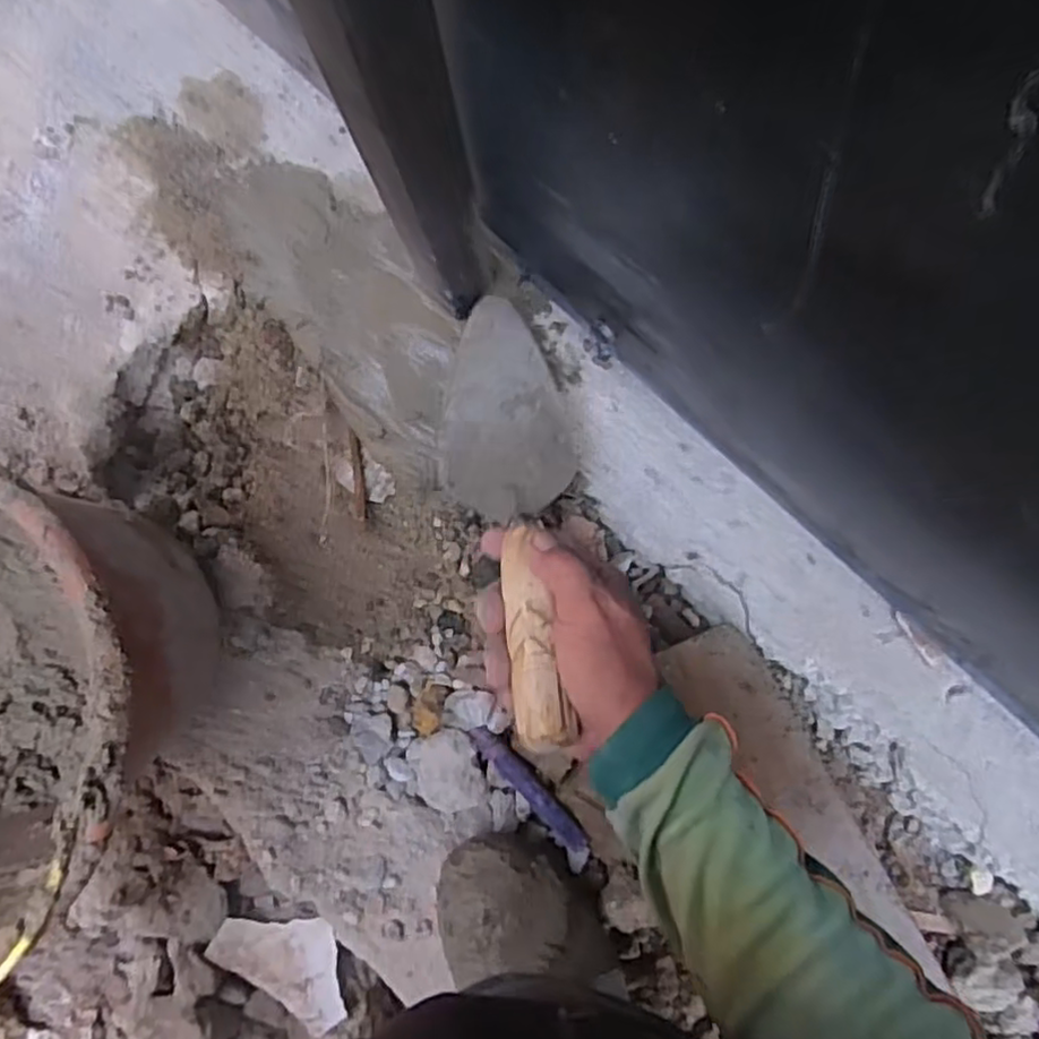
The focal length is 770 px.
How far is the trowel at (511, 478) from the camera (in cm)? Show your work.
Opposite edges: (522, 317), (522, 743)
Actual size ≈ 26.0 cm
Size in pixels = 743 − 317 = 426 px
Depth = focal length × actual size / size in pixels = 770 × 26.0 / 426 = 47.0 cm
